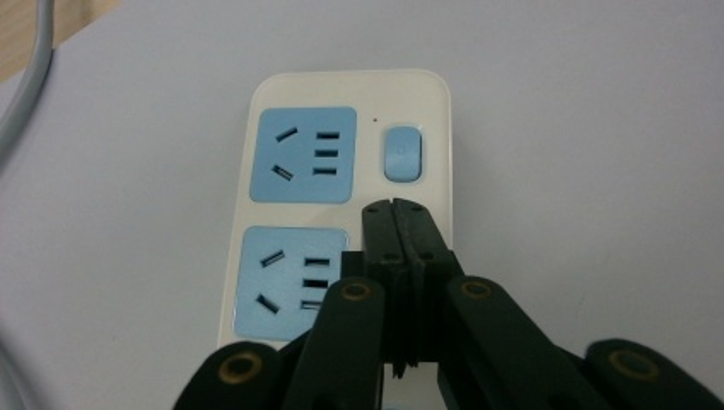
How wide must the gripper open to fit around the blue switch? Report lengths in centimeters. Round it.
1 centimetre.
